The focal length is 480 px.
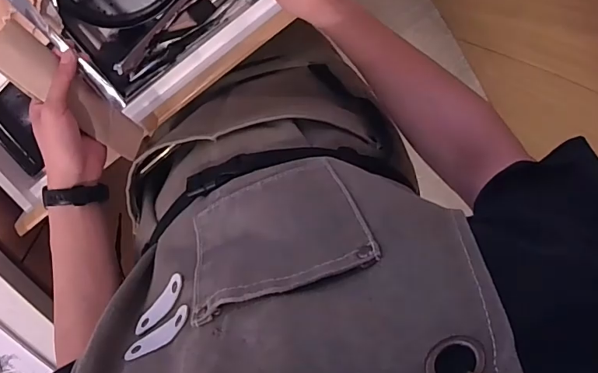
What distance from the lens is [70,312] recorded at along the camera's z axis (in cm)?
42.2

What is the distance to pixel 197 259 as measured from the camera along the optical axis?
331mm

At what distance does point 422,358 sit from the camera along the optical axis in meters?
0.200

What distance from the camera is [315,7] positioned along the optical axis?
48.9 cm

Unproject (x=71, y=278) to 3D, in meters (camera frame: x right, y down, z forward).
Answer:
(-0.217, 0.097, 0.427)

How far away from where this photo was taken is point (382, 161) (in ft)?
1.442

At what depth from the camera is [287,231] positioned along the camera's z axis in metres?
0.307

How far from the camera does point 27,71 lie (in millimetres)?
416

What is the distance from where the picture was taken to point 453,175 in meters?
0.419

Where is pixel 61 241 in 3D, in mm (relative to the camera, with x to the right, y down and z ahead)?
(-230, 61, 428)

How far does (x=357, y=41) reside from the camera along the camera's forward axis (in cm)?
47.3
